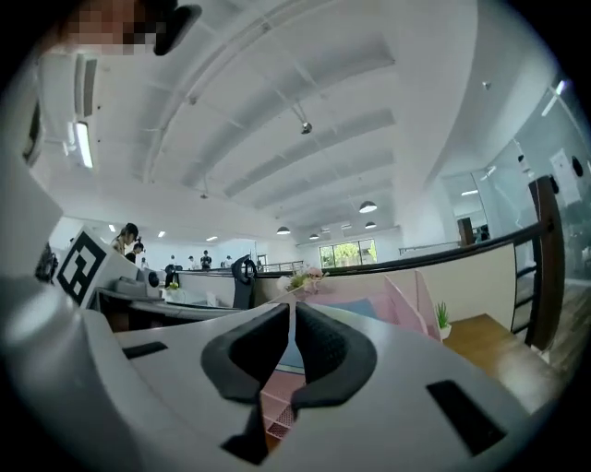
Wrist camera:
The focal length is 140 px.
Prompt: Report the depth value at the spot at pixel (188,166).
Response: 2.89 meters

Prompt: Report the depth value at the spot at pixel (222,169).
Response: 3.32 meters

Prompt: Report the depth value at the spot at pixel (274,171).
Response: 3.66 meters

